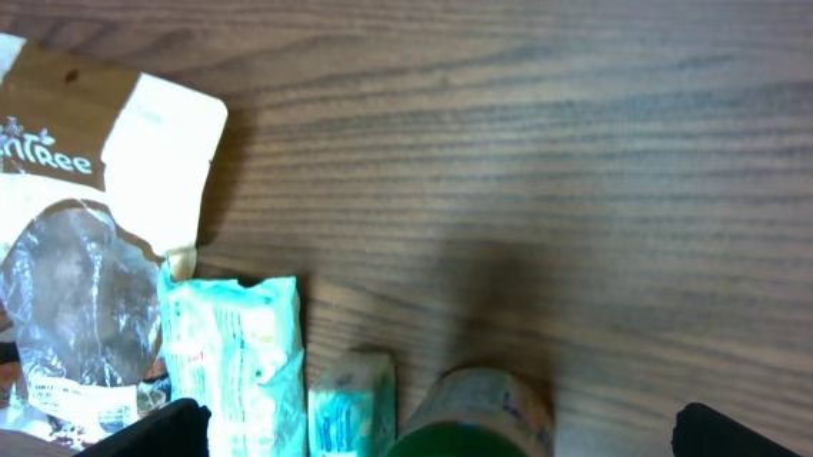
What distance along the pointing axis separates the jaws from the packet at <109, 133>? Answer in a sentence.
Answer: In the pointing direction, the distance still to close between the jaws and the packet at <109, 133> is 0.137 m.
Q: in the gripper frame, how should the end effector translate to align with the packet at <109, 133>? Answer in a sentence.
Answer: Depth aside, aligning with the packet at <109, 133> needs a move of 0.156 m left and 0.035 m up.
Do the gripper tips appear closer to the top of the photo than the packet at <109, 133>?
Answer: No.
